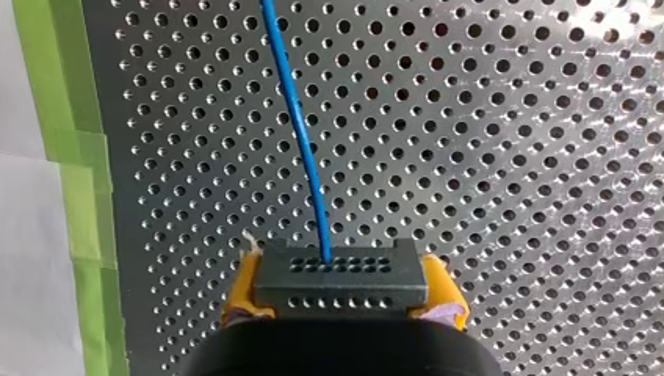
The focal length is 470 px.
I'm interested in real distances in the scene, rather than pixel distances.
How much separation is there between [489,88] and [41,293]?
403 millimetres

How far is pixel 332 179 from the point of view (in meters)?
0.338

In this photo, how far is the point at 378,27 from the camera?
0.300 metres

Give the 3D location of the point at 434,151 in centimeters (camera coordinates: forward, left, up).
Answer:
(32.1, -6.9, 3.4)

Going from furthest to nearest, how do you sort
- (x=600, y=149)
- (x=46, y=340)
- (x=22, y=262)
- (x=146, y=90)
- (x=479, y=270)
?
(x=46, y=340), (x=22, y=262), (x=479, y=270), (x=146, y=90), (x=600, y=149)

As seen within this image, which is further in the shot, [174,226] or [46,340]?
[46,340]

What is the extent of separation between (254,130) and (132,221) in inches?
5.05

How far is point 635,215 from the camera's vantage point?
32.2cm

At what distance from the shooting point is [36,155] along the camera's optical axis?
0.360m

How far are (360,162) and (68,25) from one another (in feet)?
0.717

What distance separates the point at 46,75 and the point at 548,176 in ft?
1.167

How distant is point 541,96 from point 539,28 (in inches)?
1.60

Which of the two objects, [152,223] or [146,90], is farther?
[152,223]

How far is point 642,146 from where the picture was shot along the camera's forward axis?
0.999 ft

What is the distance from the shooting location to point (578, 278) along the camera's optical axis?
344mm

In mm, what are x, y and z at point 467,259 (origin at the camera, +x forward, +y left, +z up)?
(352, -100, -43)

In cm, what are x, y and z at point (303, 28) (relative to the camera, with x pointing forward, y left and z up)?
(30.2, 2.0, 11.0)

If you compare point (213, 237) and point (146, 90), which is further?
point (213, 237)

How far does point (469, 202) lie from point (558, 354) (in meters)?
0.148

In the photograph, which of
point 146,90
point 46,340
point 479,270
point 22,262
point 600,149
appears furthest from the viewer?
point 46,340

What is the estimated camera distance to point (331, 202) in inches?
13.57

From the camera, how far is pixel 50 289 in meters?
0.410

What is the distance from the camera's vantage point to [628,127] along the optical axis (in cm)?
30.1
